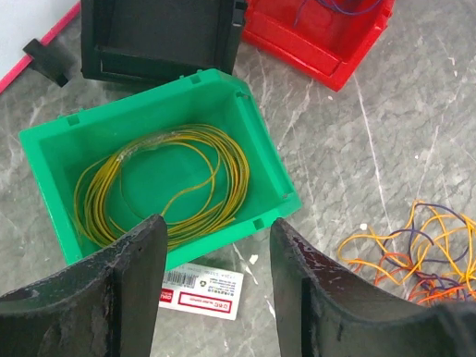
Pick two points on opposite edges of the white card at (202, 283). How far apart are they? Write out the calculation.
True size ≈ 3.7 cm
Endpoints: (197, 313), (205, 266)
Apparent size = √((205 - 197)² + (313 - 266)²) = 48 px
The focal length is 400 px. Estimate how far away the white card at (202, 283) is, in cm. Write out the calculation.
Depth = focal length · true size / apparent size = 400 · 3.7 / 48 = 30.8 cm
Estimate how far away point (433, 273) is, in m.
0.38
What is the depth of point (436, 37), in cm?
44.9
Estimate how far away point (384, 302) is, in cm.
7.3
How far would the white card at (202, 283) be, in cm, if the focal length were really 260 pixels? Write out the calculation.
Depth = focal length · true size / apparent size = 260 · 3.7 / 48 = 20.0 cm
